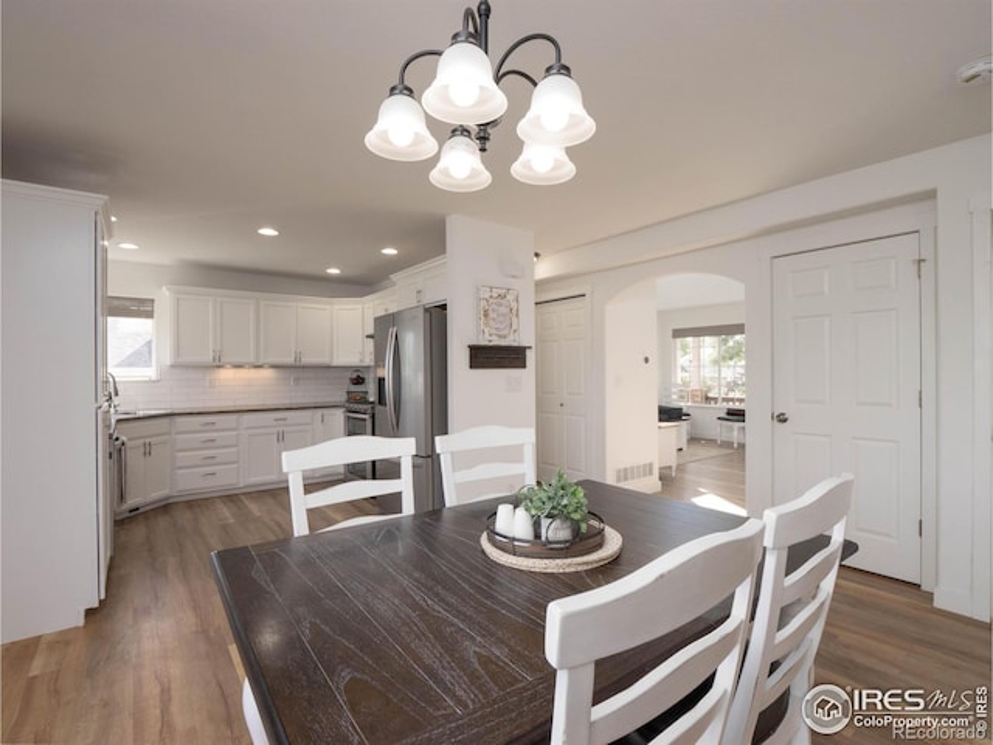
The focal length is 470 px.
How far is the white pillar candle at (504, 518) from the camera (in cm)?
134.0
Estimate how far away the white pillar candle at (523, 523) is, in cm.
129.8
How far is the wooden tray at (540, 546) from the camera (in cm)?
126.5
